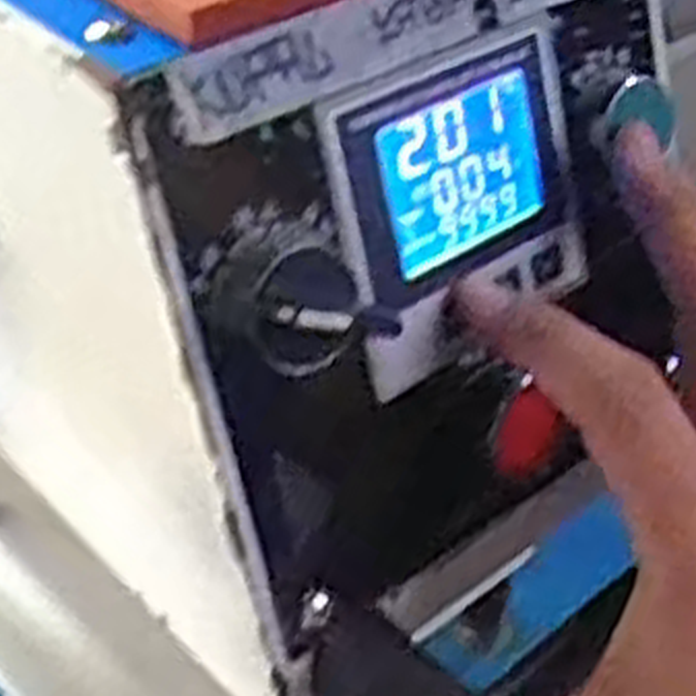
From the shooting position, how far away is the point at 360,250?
0.286 m

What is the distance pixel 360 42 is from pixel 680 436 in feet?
0.372

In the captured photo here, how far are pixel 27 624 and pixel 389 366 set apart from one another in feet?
0.778

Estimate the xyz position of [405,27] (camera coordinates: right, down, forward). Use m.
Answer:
(0.013, -0.070, 0.285)

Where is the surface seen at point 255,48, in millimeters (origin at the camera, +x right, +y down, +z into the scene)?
(-19, -60, 263)

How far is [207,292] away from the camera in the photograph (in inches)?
10.65

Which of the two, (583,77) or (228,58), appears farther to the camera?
(583,77)

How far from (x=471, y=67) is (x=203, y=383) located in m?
0.095

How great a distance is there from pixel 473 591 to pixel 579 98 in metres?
0.126

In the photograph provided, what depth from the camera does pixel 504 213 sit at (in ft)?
1.041

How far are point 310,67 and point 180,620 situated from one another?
6.04 inches

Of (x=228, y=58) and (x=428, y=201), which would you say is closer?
(x=228, y=58)

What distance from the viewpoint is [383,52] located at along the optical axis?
28.3 cm

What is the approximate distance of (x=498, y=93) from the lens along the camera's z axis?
0.306 m

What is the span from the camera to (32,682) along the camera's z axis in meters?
0.469

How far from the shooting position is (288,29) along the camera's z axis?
0.874 feet

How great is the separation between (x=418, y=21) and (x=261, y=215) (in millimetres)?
57

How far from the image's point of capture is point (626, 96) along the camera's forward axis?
322 millimetres

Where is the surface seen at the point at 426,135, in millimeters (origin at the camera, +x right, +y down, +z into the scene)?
(18, -48, 296)

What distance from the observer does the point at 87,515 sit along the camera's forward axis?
373 mm
